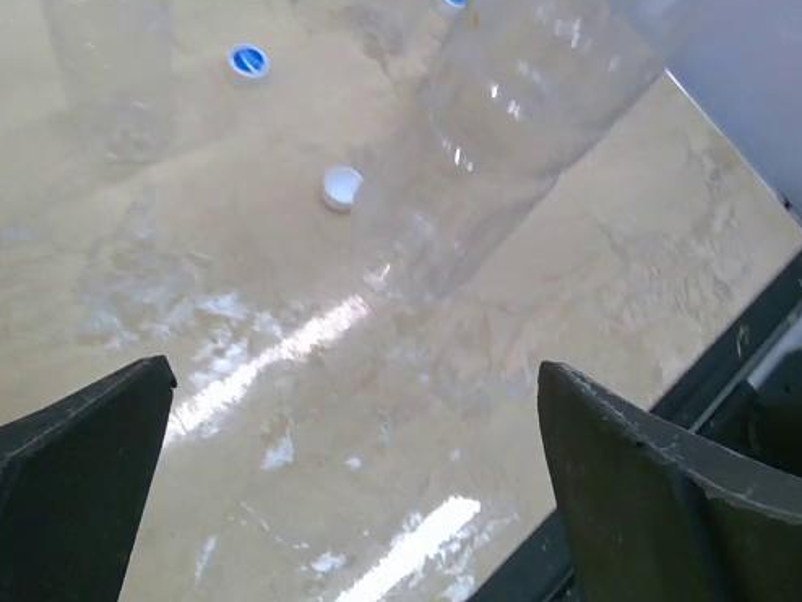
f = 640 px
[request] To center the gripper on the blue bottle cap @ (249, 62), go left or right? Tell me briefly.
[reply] Hmm, left.
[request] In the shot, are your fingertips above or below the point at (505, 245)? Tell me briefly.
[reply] In the shot, the fingertips are below the point at (505, 245).
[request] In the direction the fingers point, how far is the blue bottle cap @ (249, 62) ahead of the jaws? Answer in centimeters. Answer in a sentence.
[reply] It's 35.9 centimetres.
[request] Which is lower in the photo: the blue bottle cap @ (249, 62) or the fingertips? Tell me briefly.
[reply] The fingertips are lower in the photo.
